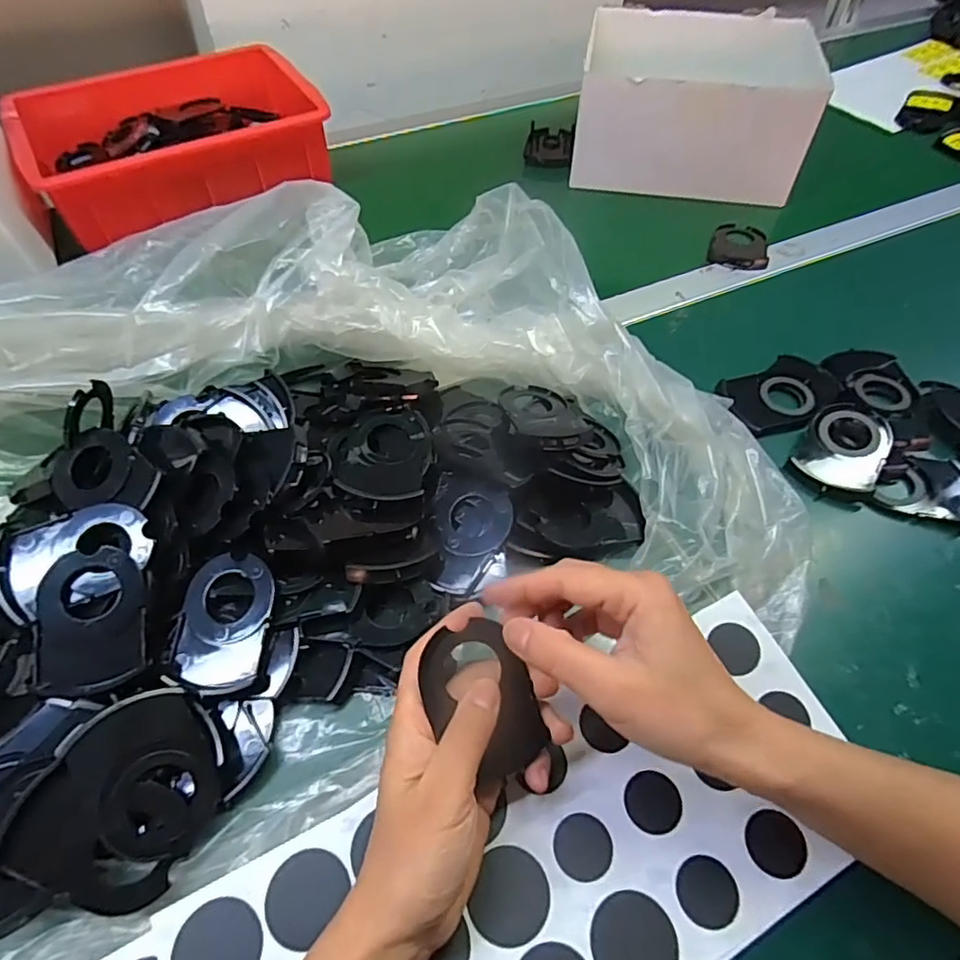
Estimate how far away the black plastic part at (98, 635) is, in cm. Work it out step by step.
Opposite edges: (78, 551), (78, 697)
Physical size ≈ 8.1 cm
Size in the image = 697 − 551 = 146 px
Focal length ≈ 580 px
Depth = focal length × physical size / size in the image = 580 × 8.1 / 146 = 32.2 cm
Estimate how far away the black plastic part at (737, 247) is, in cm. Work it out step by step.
Opposite edges: (708, 247), (768, 247)
Physical size ≈ 6.2 cm
Size in the image = 768 − 708 = 60 px
Depth = focal length × physical size / size in the image = 580 × 6.2 / 60 = 59.9 cm
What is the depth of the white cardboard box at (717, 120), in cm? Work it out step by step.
Opposite edges: (579, 100), (829, 100)
Physical size ≈ 28.0 cm
Size in the image = 829 − 579 = 250 px
Depth = focal length × physical size / size in the image = 580 × 28.0 / 250 = 65.0 cm
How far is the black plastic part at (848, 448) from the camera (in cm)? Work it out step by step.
Opposite edges: (806, 429), (884, 466)
Physical size ≈ 6.5 cm
Size in the image = √((884 − 806)² + (466 − 429)²) = 86 px
Depth = focal length × physical size / size in the image = 580 × 6.5 / 86 = 43.8 cm
